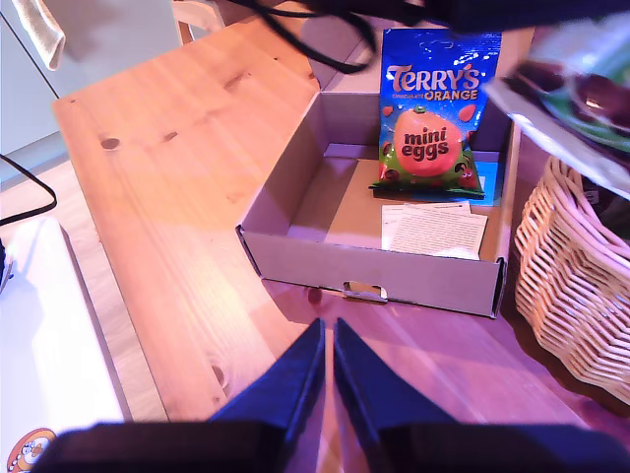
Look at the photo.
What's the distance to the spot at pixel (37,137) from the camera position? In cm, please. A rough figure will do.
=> Roughly 173 centimeters.
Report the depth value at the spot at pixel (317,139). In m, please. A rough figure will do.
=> Roughly 0.48 meters.
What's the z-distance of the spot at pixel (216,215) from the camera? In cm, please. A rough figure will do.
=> Roughly 47 centimeters.
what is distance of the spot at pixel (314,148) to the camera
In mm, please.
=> Roughly 471 millimeters.
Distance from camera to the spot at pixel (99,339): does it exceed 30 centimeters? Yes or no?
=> Yes.
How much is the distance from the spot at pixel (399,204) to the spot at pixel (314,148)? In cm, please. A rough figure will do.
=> Roughly 11 centimeters.
